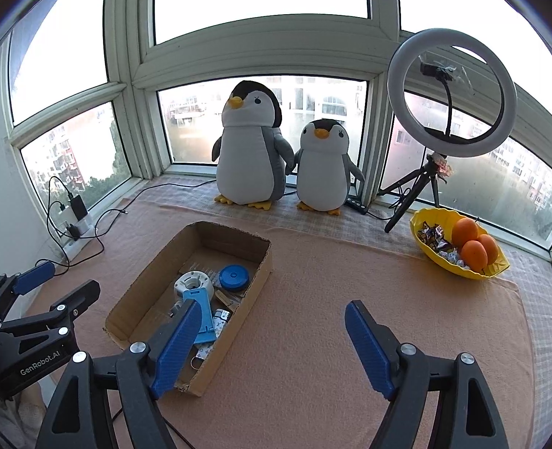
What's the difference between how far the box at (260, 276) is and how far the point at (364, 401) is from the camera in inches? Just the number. 4.9
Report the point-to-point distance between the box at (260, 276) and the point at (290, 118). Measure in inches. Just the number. 16.1
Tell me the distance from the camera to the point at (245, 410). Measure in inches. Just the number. 8.3
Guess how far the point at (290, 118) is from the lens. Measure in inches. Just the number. 21.0
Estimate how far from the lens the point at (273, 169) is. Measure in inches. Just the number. 20.2
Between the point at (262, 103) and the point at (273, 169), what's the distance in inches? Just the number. 6.2
